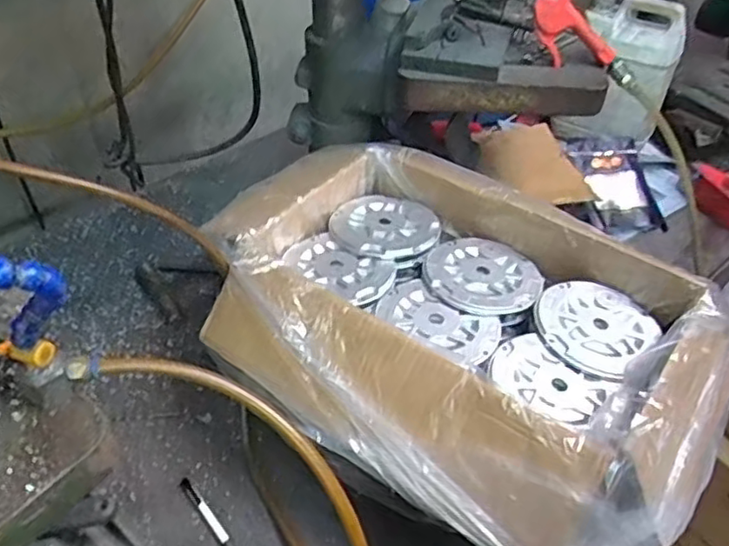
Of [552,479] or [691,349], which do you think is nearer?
[552,479]

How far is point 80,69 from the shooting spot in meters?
1.139

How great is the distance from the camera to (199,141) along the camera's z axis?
143.8cm

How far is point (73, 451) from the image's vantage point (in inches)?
16.60

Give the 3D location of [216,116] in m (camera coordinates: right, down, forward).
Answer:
(-0.317, -0.336, 1.396)

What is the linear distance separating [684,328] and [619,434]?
0.490 ft

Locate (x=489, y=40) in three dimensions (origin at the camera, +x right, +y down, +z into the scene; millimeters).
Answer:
(163, -304, 851)

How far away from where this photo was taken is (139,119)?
4.411ft

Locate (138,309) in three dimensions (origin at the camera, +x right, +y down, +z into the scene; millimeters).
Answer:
(-326, 53, 942)

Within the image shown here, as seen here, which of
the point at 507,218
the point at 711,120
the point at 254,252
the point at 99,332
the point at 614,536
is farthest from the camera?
the point at 711,120

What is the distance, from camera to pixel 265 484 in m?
0.732

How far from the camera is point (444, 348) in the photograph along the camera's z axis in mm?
682

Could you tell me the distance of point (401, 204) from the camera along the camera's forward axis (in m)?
0.849

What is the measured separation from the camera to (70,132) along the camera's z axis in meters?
1.171

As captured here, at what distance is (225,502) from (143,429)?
0.150m

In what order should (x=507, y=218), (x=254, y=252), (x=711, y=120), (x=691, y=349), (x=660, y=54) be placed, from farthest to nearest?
(x=711, y=120) → (x=660, y=54) → (x=507, y=218) → (x=254, y=252) → (x=691, y=349)

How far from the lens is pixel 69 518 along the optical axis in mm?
575

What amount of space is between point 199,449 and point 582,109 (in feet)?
2.067

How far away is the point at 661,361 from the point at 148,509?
56.4 centimetres

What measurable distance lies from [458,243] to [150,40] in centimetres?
74.9

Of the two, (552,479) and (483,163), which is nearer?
(552,479)

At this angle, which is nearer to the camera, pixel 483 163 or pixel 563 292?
pixel 563 292

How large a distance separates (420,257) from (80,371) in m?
0.437
